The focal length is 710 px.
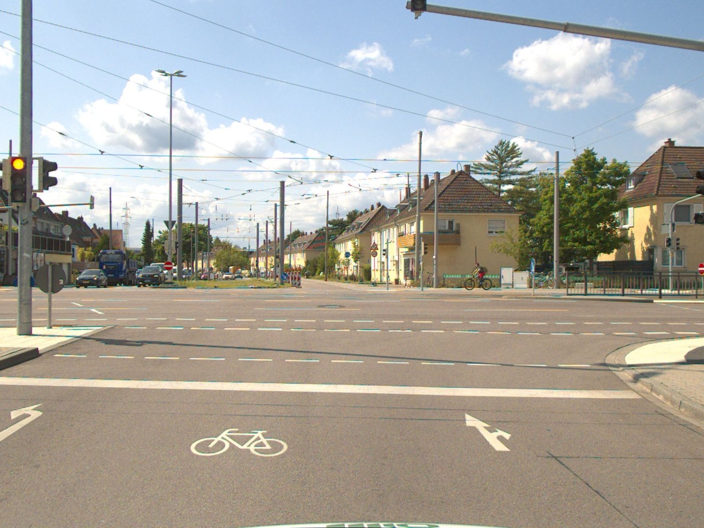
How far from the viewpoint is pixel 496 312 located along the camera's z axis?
19196 millimetres

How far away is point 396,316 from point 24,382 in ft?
35.9

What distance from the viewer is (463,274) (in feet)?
174

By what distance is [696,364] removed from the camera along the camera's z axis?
35.1 feet

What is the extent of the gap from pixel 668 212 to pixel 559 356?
41.8m

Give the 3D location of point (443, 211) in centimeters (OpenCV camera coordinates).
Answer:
(815, -439, 6312)

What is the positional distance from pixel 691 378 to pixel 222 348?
23.1 feet

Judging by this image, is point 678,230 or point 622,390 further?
point 678,230

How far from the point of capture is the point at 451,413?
7310 millimetres

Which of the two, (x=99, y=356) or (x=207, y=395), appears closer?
(x=207, y=395)

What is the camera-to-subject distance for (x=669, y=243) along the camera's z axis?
1763 inches

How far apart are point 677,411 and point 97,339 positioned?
9.61 meters

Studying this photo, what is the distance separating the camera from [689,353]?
469 inches

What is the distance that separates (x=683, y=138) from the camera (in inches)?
522

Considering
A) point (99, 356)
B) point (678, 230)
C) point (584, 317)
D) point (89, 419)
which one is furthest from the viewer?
point (678, 230)

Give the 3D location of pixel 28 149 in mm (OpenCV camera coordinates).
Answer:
(-6000, -2020, 13125)

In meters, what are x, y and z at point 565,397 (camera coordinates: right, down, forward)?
(2.51, 1.50, 8.41)

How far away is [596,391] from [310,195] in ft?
117

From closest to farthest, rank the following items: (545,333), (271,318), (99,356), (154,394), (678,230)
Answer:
1. (154,394)
2. (99,356)
3. (545,333)
4. (271,318)
5. (678,230)

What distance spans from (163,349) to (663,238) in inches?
1767

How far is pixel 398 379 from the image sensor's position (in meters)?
9.43

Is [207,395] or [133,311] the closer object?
[207,395]

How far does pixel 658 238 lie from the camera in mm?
49136
